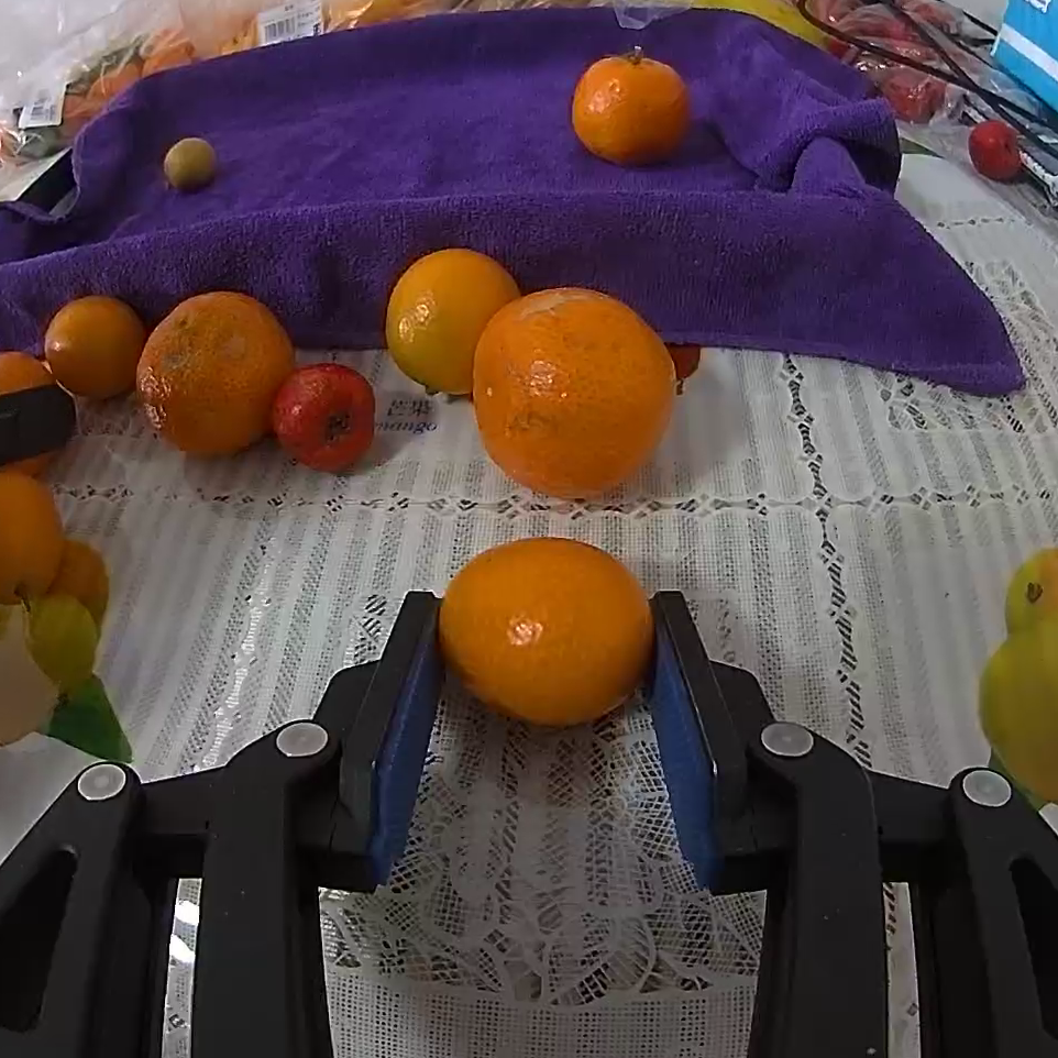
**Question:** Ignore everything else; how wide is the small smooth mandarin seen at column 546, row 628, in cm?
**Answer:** I'd put it at 3 cm.

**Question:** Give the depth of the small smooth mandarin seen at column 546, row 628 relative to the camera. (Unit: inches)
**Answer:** Approximately 4 in.

